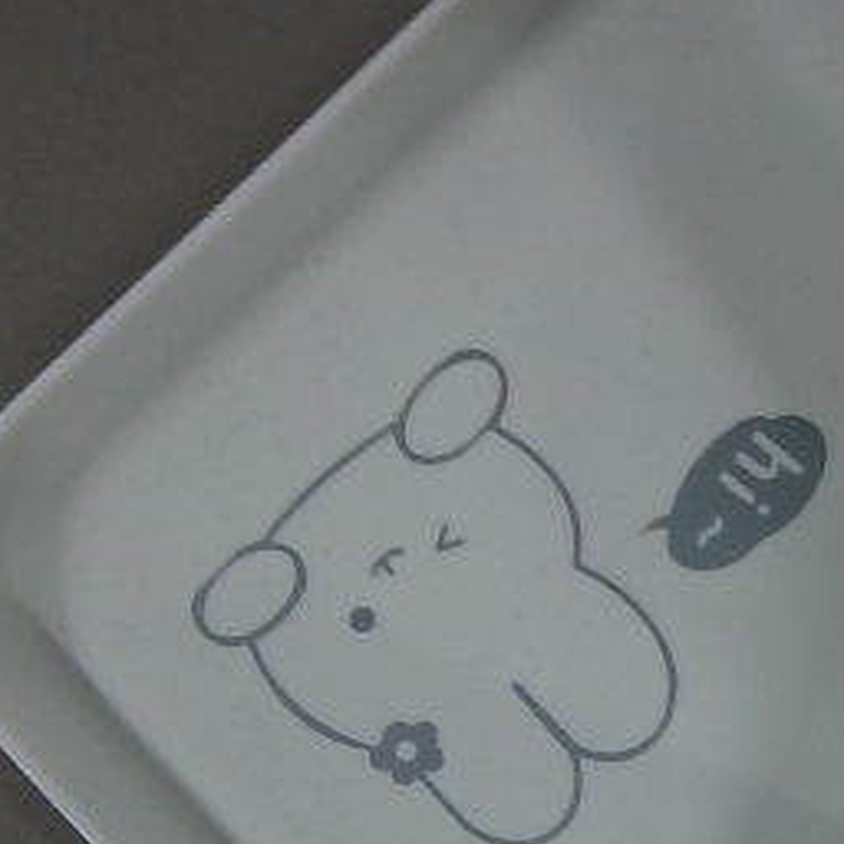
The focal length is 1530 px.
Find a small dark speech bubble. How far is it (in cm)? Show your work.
Location: (750, 486)
Edge pixels: (675, 559), (812, 422)
Size in pixels = √((812 - 675)² + (559 - 422)²) = 194 px
Real size ≈ 3.1 cm
Depth = focal length × real size / size in pixels = 1530 × 3.1 / 194 = 24.4 cm
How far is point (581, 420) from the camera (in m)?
0.244
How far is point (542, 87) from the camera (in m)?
0.246
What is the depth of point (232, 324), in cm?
24.7
